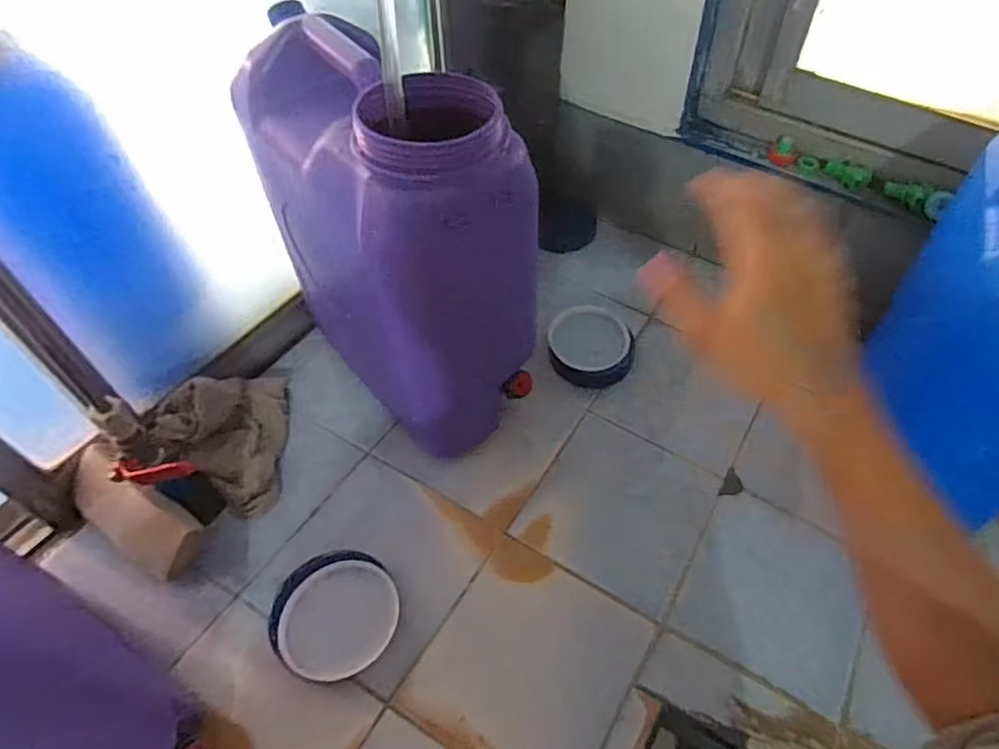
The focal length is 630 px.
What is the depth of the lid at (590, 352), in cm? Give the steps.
Edge pixels: (546, 347), (634, 347)
Physical span ≈ 12.3 cm
Apparent span = 634 - 546 = 88 px
Distance from the camera = focal length * physical span / apparent span = 630 * 12.3 / 88 = 88.1 cm
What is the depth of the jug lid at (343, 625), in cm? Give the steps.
Edge pixels: (334, 551), (334, 683)
Physical span ≈ 13.7 cm
Apparent span = 683 - 551 = 132 px
Distance from the camera = focal length * physical span / apparent span = 630 * 13.7 / 132 = 65.4 cm
